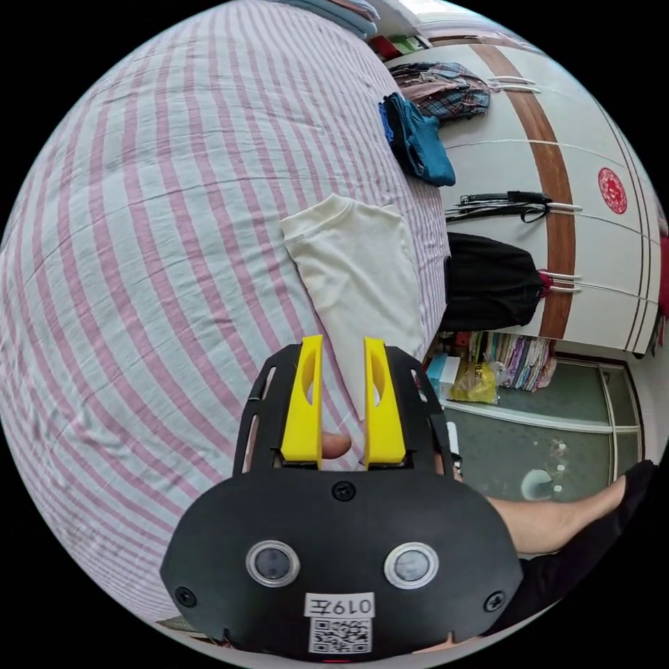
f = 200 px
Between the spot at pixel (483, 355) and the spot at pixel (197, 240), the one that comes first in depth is the spot at pixel (197, 240).
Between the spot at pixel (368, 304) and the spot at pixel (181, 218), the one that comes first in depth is the spot at pixel (181, 218).
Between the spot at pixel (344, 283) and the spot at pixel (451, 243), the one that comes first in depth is the spot at pixel (344, 283).
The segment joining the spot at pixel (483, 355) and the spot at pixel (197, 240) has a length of 70 in.
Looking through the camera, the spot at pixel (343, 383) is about 10 in away.
